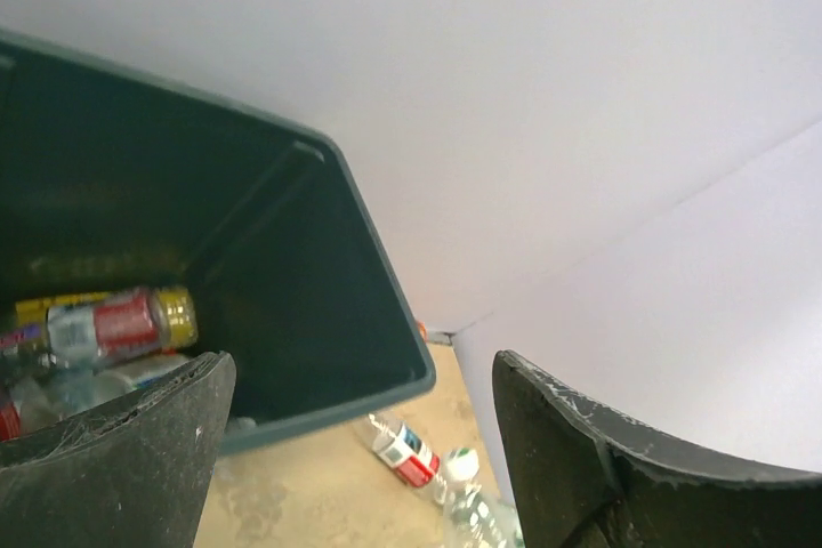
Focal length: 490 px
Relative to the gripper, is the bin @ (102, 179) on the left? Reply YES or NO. YES
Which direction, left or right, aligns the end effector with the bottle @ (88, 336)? left
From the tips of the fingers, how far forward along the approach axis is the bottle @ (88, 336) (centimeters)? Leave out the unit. 18.1
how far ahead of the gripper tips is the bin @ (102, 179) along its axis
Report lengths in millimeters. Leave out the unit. 252
